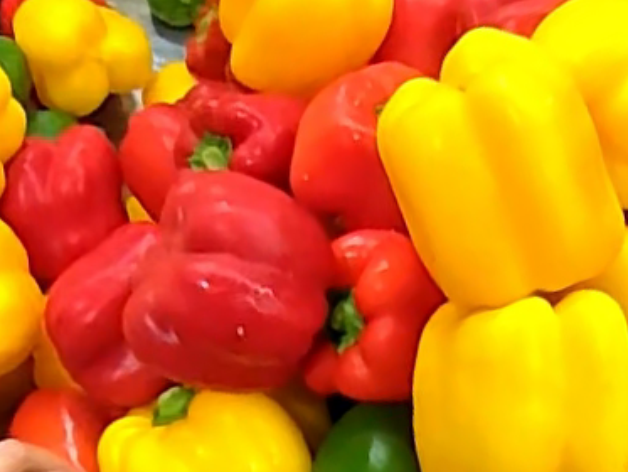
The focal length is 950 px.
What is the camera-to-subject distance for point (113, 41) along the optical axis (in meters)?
0.688

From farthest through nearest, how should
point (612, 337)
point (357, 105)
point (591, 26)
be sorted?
point (357, 105)
point (591, 26)
point (612, 337)

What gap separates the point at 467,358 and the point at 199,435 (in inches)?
5.63

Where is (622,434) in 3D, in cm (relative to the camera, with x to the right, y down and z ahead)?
(12.2, 7.8, 37.3)

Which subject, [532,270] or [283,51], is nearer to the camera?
[532,270]

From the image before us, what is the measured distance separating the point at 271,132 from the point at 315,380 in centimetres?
13.0

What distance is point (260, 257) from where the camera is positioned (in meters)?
0.401

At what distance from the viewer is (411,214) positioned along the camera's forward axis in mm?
383

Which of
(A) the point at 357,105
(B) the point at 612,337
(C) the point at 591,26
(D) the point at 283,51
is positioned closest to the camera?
(B) the point at 612,337

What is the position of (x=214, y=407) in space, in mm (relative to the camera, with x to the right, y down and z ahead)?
(-47, 80, 445)

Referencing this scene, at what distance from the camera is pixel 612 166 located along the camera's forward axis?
418mm

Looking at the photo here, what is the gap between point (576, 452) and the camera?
0.367 meters

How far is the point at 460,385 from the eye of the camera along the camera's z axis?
1.196 feet

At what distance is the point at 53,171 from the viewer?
57.8 cm

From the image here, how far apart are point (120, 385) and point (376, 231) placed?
0.159 meters

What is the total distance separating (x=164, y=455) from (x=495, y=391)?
6.59 inches

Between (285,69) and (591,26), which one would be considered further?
(285,69)

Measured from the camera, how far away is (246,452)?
1.446ft

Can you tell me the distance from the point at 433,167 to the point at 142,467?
0.654ft

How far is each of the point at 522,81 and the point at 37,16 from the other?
47.4 cm

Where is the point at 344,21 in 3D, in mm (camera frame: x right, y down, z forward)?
(17, -117, 517)

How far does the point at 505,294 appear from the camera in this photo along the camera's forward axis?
0.376 meters
